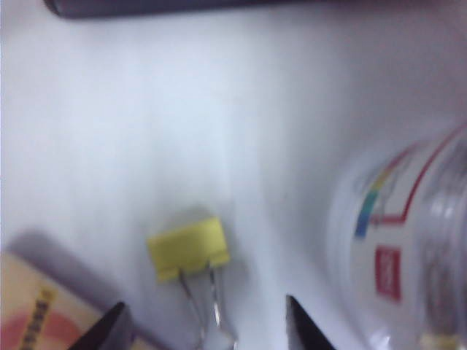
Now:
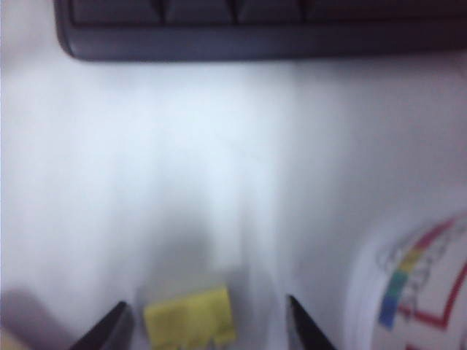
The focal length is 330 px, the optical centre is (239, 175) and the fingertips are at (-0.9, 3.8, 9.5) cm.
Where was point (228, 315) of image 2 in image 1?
[221, 240]
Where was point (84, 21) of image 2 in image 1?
out of view
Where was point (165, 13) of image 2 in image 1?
out of view
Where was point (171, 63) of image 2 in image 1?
[155, 15]
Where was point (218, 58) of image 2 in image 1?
[199, 7]
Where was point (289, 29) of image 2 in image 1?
out of view
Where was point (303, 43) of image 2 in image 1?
out of view
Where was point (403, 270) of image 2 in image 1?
[375, 188]
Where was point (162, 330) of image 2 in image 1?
[164, 257]
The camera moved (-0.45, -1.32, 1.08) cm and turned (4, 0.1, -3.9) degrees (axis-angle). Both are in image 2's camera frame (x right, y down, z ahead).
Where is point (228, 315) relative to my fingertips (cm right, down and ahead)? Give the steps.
In image 1: (221, 240)
Lens distortion: small
Without the rotation = (221, 240) rotated by (-4, -0.1, 3.9) degrees = (215, 263)
Parallax in y = 263 - 315 = -52 px
Pixels from centre = 263 - 175 = 88 px
Depth = (focal length · move down - pixels from centre · move ahead) / parallax = (330 · (-1.32) - 88 · 1.08) / (-52) = (-435.6 - 95.04) / (-52) = -530.64 / (-52) = 10.2 cm
Right of the camera = (x - centre x) · depth / focal length = (228 - 239) · 10.2 / 330 = -0.3 cm
Down from the camera = (y - centre y) · depth / focal length = (315 - 175) · 10.2 / 330 = 4.3 cm
From the fingertips = (right, down, depth) - fingertips = (-0.3, 4.3, 10.2) - (-0.9, 3.8, 9.5) = (0.6, 0.5, 0.7) cm
Between the fingers? yes
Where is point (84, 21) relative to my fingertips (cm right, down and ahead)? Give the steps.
In image 1: out of view, so can't triangulate
Depth by eye ≈ 10.6 cm
Right of the camera = (x - centre x) · depth / focal length = (84 - 239) · 10.6 / 330 = -5.0 cm
Down from the camera = (y - centre y) · depth / focal length = (21 - 175) · 10.6 / 330 = -4.9 cm
From the fingertips = (right, down, depth) - fingertips = (-5.0, -4.9, 10.6) - (-0.9, 3.8, 9.5) = (-4.1, -8.7, 1.1) cm
Between the fingers? no
